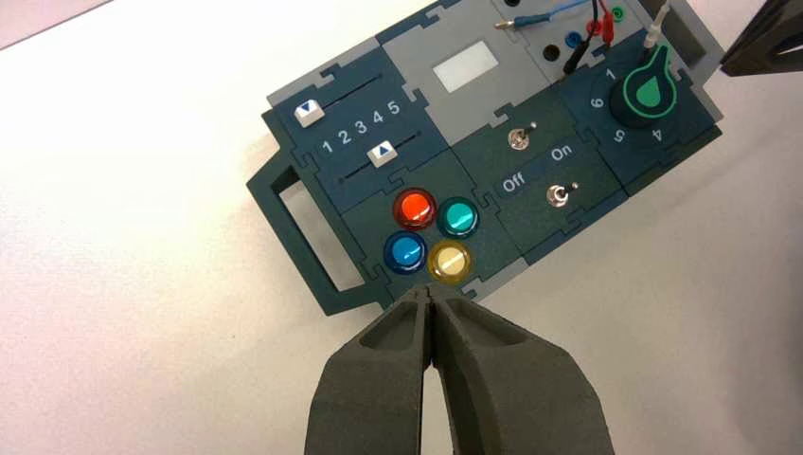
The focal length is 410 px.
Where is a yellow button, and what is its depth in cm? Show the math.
Location: (450, 263)
Opposite edges: (427, 262), (471, 262)
Size in the image = 471 - 427 = 44 px
Real size ≈ 3.2 cm
Depth = focal length * real size / size in the image = 410 * 3.2 / 44 = 29.8 cm
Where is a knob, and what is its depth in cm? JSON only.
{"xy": [649, 90], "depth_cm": 30.9}
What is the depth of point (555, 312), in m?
0.391
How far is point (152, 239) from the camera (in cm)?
37.8
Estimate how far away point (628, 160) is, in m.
0.322
